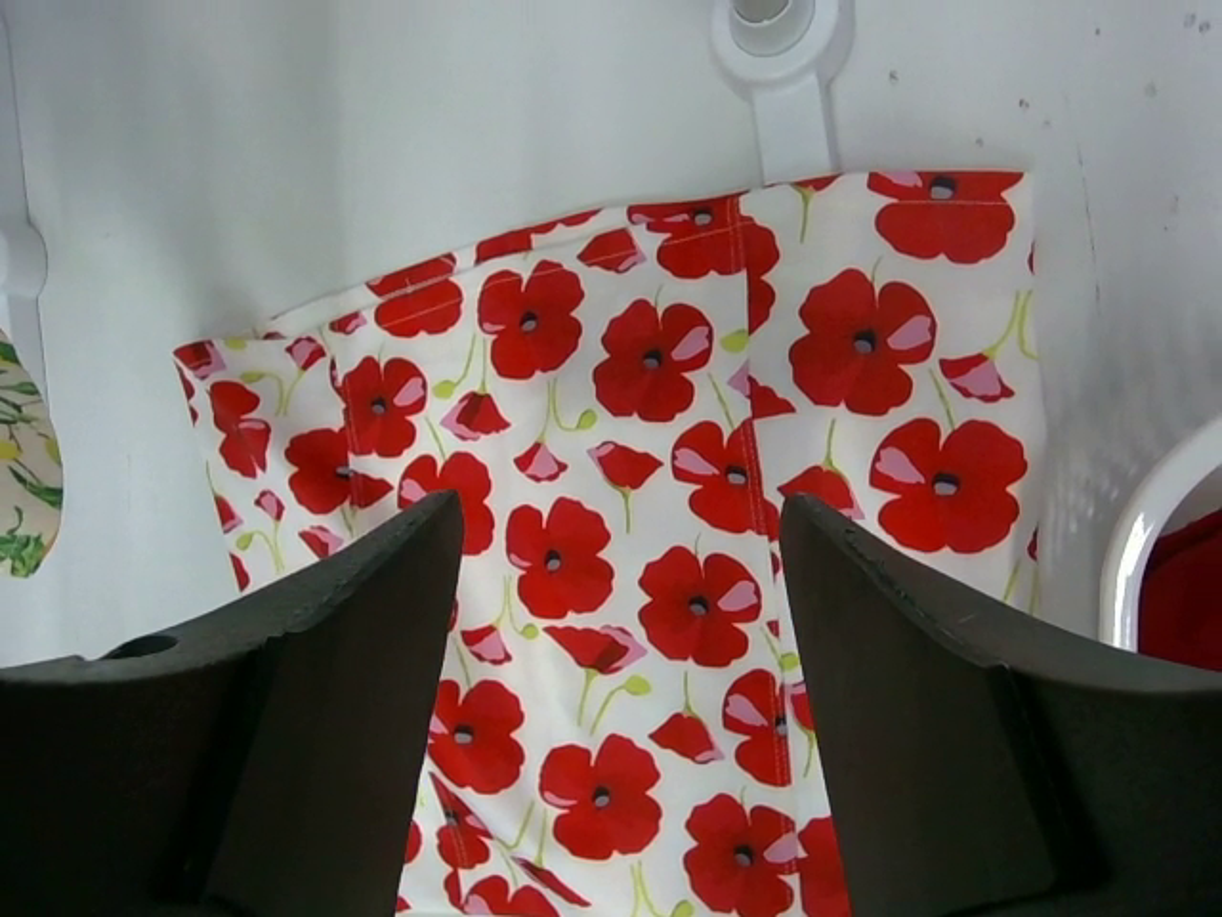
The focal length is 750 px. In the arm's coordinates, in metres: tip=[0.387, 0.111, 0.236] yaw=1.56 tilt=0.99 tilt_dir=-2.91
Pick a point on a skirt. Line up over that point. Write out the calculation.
Skirt: pixel (650, 478)
Where the gripper would land: (752, 498)
Offset right in the picture: about -0.049 m
Offset up in the picture: about 0.009 m
Picture right, in the arm's axes = (cos(yaw), sin(yaw)) = (cos(1.56), sin(1.56)) = (0.011, 1.000)
Picture up, in the arm's axes = (-sin(yaw), cos(yaw)) = (-1.000, 0.011)
Move = offset right * picture right + offset up * picture up = -0.049 * (0.011, 1.000) + 0.009 * (-1.000, 0.011) = (-0.010, -0.049) m
New position = tip + move = (0.387, 0.111) + (-0.010, -0.049) = (0.377, 0.062) m
Length of the move = sqrt((-0.010)^2 + (-0.049)^2) = 0.050 m
Already lined up (within 0.02 m)? 0.050 >= 0.02, so no
